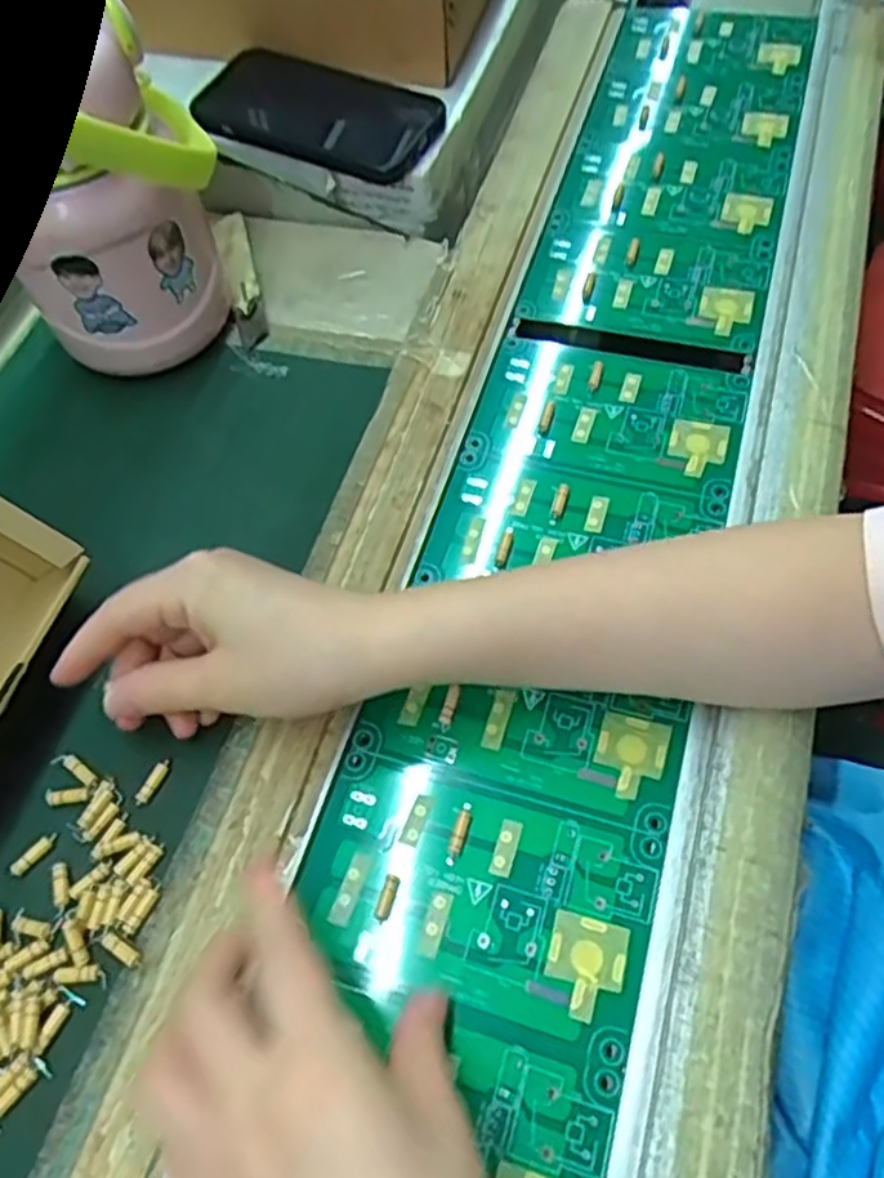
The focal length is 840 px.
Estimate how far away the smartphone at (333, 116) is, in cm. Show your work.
Opposite edges: (207, 84), (429, 147)
True size across the view ≈ 14.1 cm
Apparent size = √((429 − 207)² + (147 − 84)²) = 231 px
Distance from the camera = focal length × true size ÷ apparent size = 840 × 14.1 ÷ 231 = 51.3 cm
